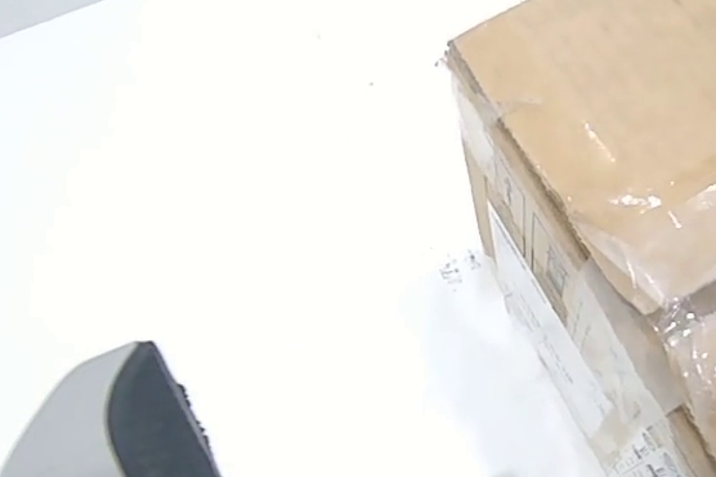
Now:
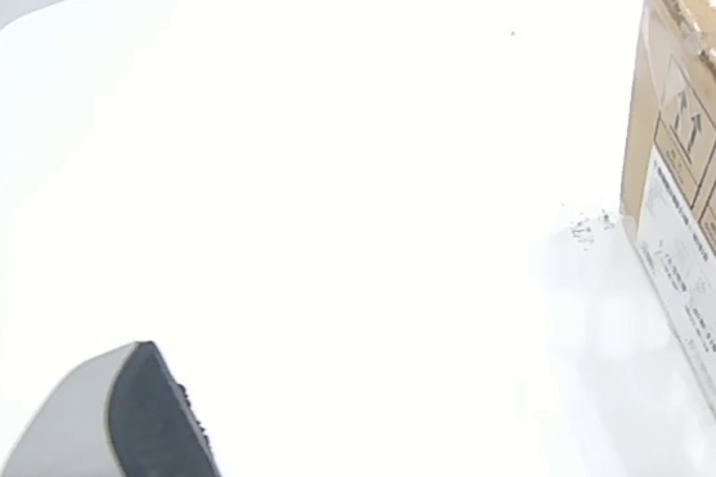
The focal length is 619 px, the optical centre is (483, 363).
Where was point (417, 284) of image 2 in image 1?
[295, 335]
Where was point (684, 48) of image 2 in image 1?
[484, 117]
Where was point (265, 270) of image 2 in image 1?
[140, 333]
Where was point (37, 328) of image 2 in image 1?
out of view
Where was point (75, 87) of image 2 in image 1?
out of view
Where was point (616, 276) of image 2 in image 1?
[486, 312]
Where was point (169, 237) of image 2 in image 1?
[37, 308]
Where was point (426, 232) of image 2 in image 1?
[300, 283]
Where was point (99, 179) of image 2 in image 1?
out of view
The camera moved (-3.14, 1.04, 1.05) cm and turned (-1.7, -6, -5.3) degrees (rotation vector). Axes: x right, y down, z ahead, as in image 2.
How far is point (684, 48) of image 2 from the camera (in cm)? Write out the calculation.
Match in image 1: (484, 117)
Lens distortion: small
Without the rotation = (484, 117) rotated by (1.7, 6, 5.3) degrees = (574, 98)
Parallax in x = 574 − 684 = -110 px
Pixels from centre = 574 − 483 = 91 px
Depth = (focal length × move right − pixels from centre × move ahead) ÷ parallax = (619 × (-3.14) − 91 × 1.05) ÷ (-110) = (-1943.66 − 95.55) ÷ (-110) = -2039.21 ÷ (-110) = 18.5 cm
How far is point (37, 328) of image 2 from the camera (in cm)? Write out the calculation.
Match in image 1: out of view, so can't triangulate
Estimated depth ≈ 37.6 cm
